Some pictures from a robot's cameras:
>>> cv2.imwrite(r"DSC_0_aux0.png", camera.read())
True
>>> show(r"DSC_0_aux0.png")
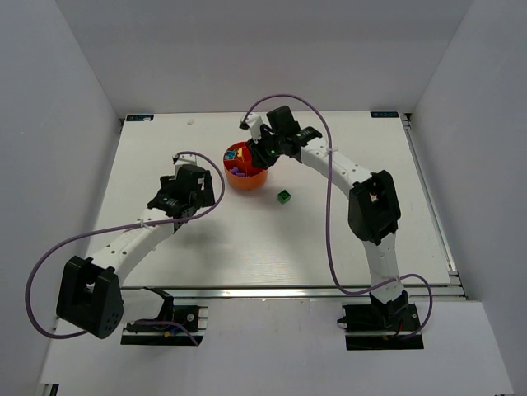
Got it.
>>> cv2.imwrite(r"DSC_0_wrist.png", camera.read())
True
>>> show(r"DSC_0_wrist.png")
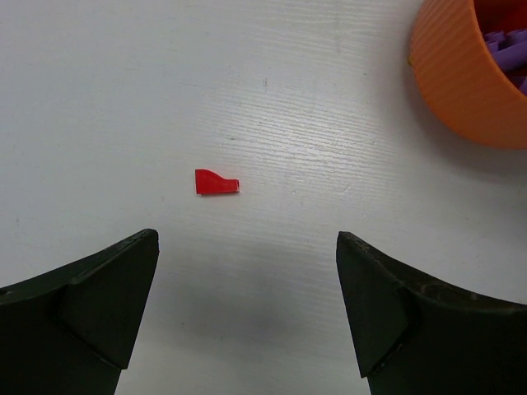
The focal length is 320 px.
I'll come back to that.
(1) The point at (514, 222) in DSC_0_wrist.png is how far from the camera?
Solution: Roughly 9.9in
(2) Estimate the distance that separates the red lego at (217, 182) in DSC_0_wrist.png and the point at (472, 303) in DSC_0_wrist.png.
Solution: Roughly 7.9in
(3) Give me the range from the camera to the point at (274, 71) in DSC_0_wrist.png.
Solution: Roughly 10.2in
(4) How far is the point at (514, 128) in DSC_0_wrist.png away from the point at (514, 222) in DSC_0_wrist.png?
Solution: Roughly 4.1in
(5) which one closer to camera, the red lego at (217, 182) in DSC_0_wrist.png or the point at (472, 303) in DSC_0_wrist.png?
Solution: The point at (472, 303) in DSC_0_wrist.png
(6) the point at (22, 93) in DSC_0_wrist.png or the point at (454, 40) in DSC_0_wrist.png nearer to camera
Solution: The point at (454, 40) in DSC_0_wrist.png
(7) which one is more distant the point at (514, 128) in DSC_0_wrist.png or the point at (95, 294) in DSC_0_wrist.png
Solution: The point at (514, 128) in DSC_0_wrist.png
